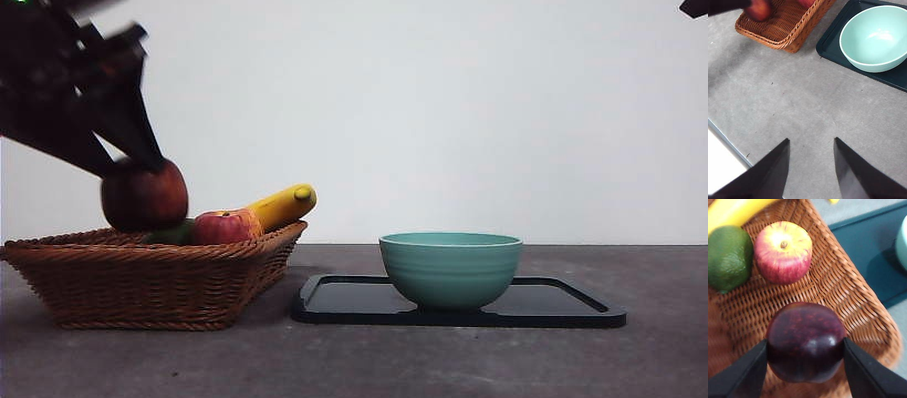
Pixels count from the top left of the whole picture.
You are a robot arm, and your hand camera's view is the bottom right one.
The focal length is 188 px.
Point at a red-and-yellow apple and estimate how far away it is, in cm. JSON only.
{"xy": [783, 251], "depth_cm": 20.7}
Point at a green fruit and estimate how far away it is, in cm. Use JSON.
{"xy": [726, 257], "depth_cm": 20.9}
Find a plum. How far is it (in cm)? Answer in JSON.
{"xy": [806, 341], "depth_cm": 10.7}
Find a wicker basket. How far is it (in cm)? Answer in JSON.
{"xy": [844, 287], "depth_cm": 23.0}
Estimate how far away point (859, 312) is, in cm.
22.0
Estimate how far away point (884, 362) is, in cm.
18.2
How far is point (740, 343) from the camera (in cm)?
22.4
